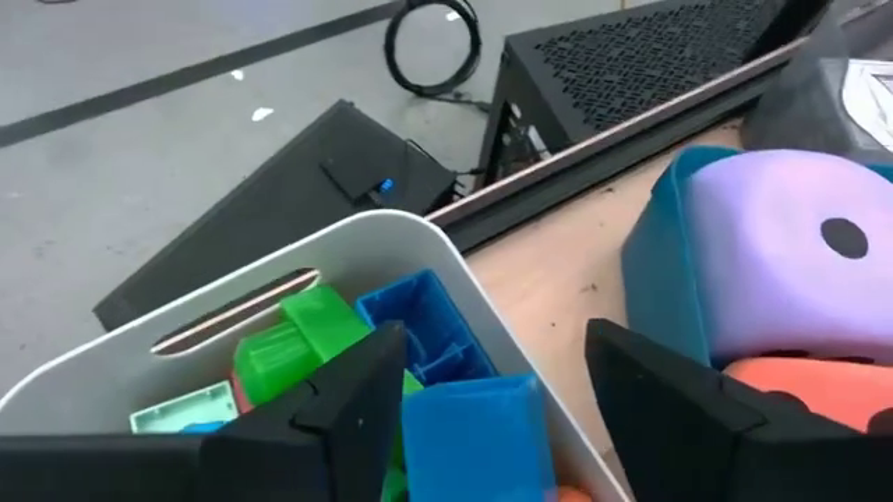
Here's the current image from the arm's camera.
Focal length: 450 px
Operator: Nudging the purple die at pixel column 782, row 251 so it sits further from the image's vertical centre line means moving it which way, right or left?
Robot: right
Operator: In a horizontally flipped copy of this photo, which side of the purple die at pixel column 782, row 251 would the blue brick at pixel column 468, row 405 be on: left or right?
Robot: right
